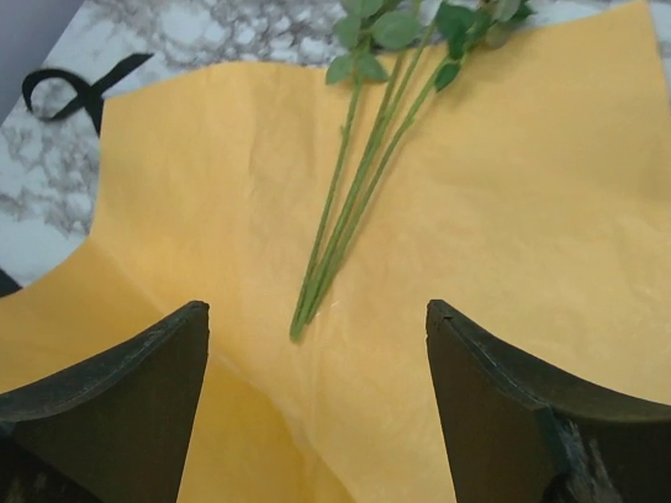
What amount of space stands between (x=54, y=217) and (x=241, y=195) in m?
0.243

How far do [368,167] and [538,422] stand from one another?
35.7cm

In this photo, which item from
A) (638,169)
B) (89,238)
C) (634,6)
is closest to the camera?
(638,169)

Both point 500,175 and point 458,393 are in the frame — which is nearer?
point 458,393

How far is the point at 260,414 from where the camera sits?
37.4 cm

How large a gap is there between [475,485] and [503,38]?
0.399m

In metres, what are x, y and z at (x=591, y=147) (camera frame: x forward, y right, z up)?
(0.362, 0.193, 0.079)

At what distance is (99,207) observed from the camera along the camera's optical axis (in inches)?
20.37

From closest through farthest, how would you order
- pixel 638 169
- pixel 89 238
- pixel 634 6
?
pixel 638 169
pixel 634 6
pixel 89 238

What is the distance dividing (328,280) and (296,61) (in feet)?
0.772

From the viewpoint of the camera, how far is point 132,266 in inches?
18.95

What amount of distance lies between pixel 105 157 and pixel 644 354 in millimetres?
531

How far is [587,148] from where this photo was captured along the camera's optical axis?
362 millimetres

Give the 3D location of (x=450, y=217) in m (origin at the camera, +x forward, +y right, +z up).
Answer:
(0.383, 0.091, 0.027)

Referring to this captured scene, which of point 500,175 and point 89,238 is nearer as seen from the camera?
point 500,175

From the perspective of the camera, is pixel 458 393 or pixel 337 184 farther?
pixel 337 184

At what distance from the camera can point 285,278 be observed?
417 millimetres

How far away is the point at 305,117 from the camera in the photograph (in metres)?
0.454

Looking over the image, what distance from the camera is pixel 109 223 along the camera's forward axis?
0.508m

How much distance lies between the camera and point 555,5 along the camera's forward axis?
40.7 centimetres

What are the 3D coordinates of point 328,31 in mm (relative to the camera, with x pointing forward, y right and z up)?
(484, -7, 222)

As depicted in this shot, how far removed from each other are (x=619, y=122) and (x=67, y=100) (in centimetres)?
60.3

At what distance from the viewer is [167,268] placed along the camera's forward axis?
46.5 centimetres
